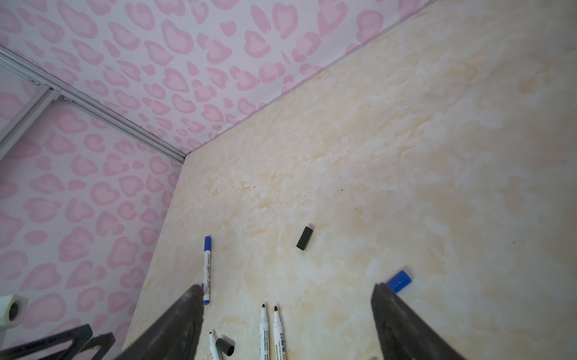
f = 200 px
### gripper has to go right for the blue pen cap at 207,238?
no

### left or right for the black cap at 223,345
Going by the photo, left.

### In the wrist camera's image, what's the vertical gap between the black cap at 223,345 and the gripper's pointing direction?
Moving 0.289 m down aligns it.

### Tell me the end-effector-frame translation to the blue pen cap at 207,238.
Move 0.183 m left, 0.241 m down and 0.310 m forward.

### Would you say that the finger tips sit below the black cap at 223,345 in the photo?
No.

